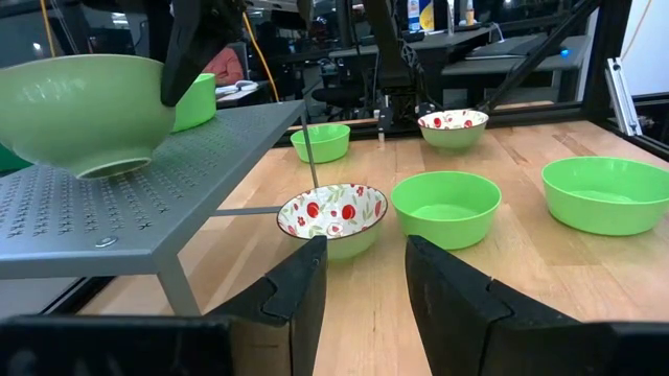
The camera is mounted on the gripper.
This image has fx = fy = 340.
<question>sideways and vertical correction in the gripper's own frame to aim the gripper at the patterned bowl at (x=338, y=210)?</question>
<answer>10mm to the left, 112mm down</answer>
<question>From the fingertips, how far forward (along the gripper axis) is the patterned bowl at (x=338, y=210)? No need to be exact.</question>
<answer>approximately 297mm</answer>
